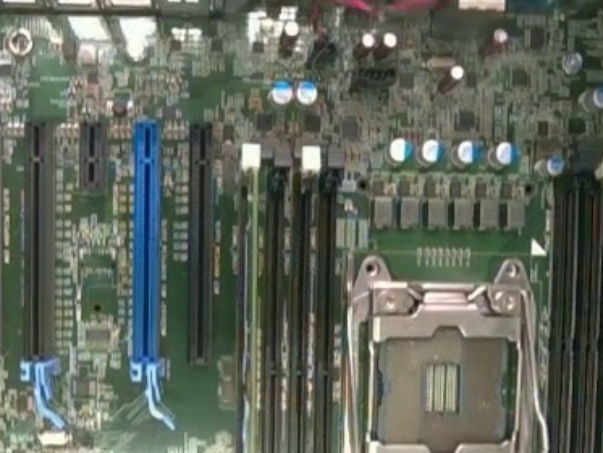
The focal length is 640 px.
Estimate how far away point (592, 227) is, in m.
0.248
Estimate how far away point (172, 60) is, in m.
0.244
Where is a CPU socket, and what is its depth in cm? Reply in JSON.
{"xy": [438, 358], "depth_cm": 25.0}
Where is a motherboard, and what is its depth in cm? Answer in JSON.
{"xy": [335, 253], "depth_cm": 24.7}
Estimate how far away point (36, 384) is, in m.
0.233
